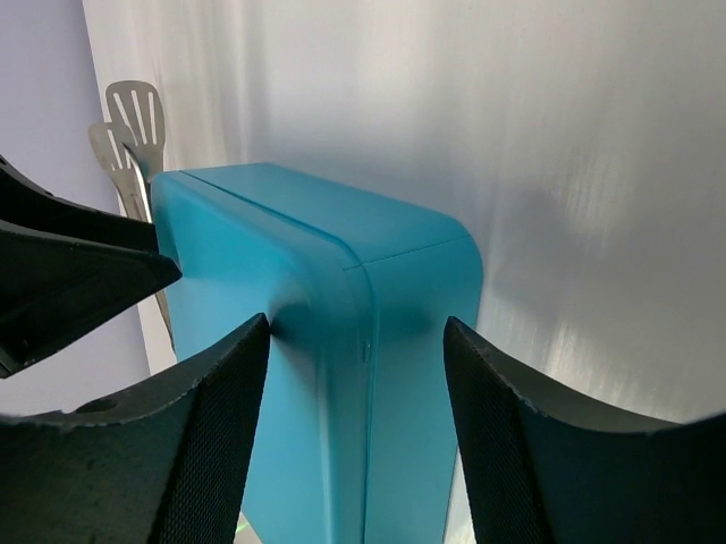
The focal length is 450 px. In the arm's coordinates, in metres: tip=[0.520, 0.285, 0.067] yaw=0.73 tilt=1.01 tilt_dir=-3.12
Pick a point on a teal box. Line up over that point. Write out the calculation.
Teal box: pixel (356, 274)
Going straight down, the gripper lands at: (356, 324)
Gap right in the image ~ 0.014 m
Gap up in the image ~ 0.023 m
Image right, in the arm's axes = (cos(yaw), sin(yaw)) = (cos(0.73), sin(0.73)) = (0.745, 0.667)
Image up, in the arm's axes = (-sin(yaw), cos(yaw)) = (-0.667, 0.745)
Move = gap right * image right + gap up * image up = 0.014 * (0.745, 0.667) + 0.023 * (-0.667, 0.745) = (-0.005, 0.026) m
Target = tip + move = (0.520, 0.285) + (-0.005, 0.026) = (0.515, 0.311) m
Length of the move = sqrt((-0.005)**2 + 0.026**2) = 0.026 m
Already lined up (within 0.02 m)? 0.026 >= 0.02, so no
